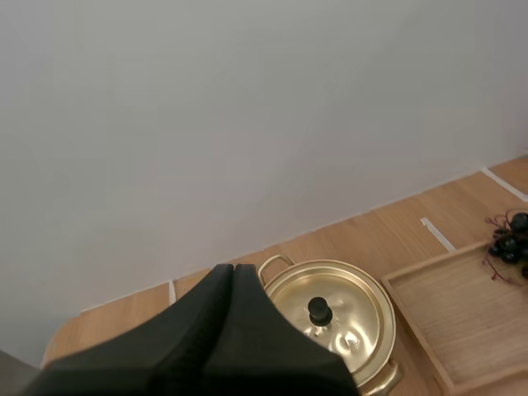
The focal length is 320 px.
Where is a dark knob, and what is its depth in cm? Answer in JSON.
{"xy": [319, 311], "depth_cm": 36.0}
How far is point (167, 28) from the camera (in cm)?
32.7
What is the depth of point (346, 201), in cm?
56.2
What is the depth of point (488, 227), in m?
0.505
